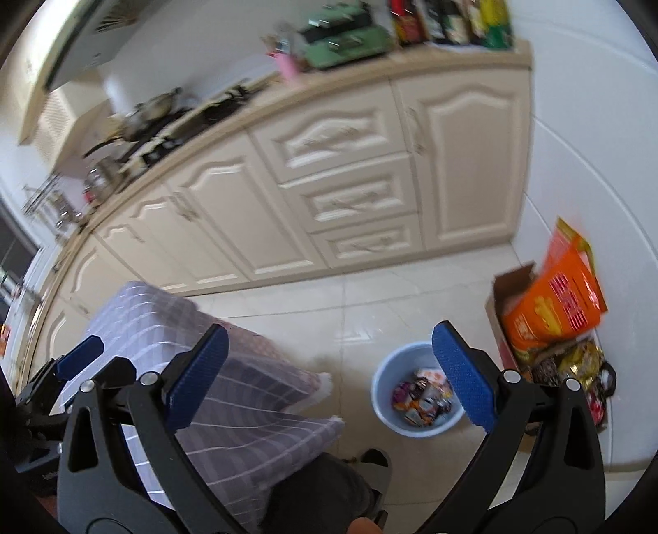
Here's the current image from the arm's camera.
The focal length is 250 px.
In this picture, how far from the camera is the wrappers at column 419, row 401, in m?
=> approximately 0.654 m
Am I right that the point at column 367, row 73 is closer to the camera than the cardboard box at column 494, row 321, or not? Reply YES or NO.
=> YES
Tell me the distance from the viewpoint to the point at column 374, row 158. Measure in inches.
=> approximately 26.8 in
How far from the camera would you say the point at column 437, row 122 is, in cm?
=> approximately 57.0 cm
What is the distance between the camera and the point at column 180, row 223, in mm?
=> approximately 916 mm
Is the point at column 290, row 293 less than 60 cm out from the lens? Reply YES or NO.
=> NO
